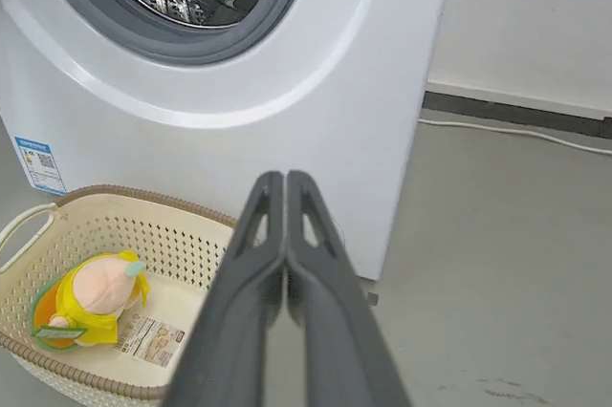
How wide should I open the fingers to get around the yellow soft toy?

9.6 centimetres

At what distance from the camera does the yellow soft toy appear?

52.5 centimetres

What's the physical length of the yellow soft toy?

14.3 centimetres

